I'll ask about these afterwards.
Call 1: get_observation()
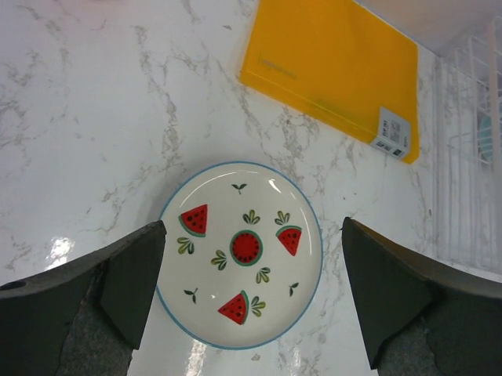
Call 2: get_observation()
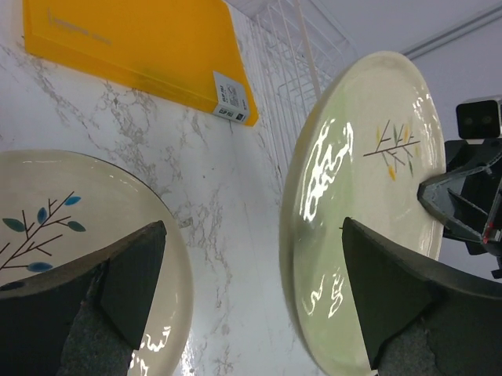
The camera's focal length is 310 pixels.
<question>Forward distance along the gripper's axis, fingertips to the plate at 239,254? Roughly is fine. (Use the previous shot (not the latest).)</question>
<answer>approximately 9 centimeters</answer>
